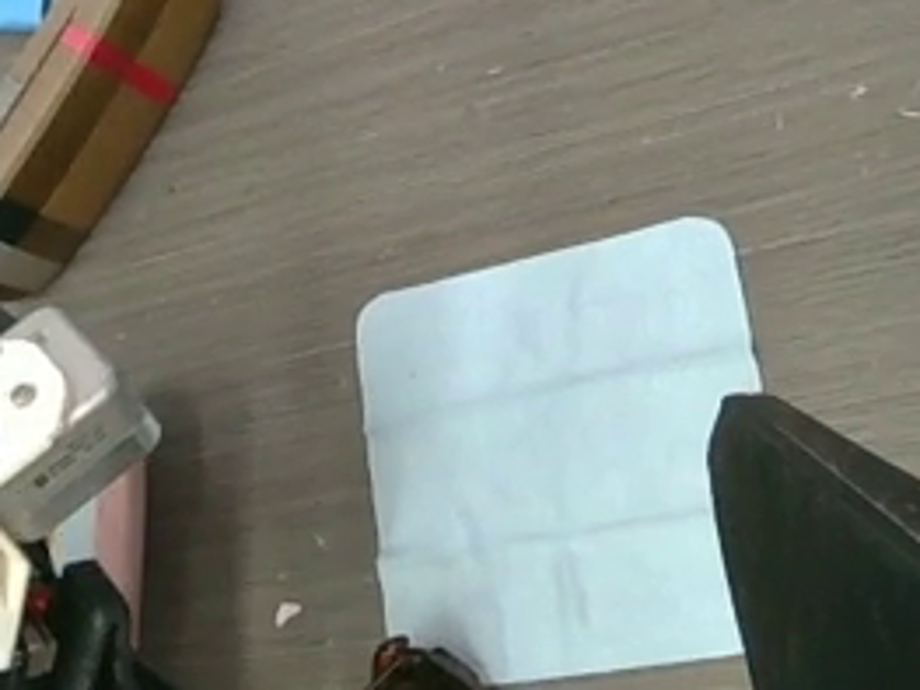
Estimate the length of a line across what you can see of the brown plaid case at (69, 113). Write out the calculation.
Actual size ≈ 5.9 cm
Edges: (12, 77), (139, 158)
Apparent size = sqrt((139 - 12)^2 + (158 - 77)^2) = 151 px
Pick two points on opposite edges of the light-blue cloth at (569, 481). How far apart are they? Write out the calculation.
Actual size ≈ 13.4 cm
Edges: (547, 257), (588, 672)
Apparent size = sqrt((588 - 547)^2 + (672 - 257)^2) = 417 px
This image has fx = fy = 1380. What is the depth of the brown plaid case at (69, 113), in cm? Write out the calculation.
Distance = focal length * actual size / apparent size = 1380 * 5.9 / 151 = 53.9 cm
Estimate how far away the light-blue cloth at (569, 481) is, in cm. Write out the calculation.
Distance = focal length * actual size / apparent size = 1380 * 13.4 / 417 = 44.3 cm
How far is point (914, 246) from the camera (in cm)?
41.2
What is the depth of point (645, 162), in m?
0.46
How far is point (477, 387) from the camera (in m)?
0.47
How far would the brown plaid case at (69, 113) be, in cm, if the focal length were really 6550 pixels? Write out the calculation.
Distance = focal length * actual size / apparent size = 6550 * 5.9 / 151 = 255.9 cm
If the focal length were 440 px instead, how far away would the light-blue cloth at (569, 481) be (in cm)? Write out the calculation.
Distance = focal length * actual size / apparent size = 440 * 13.4 / 417 = 14.1 cm
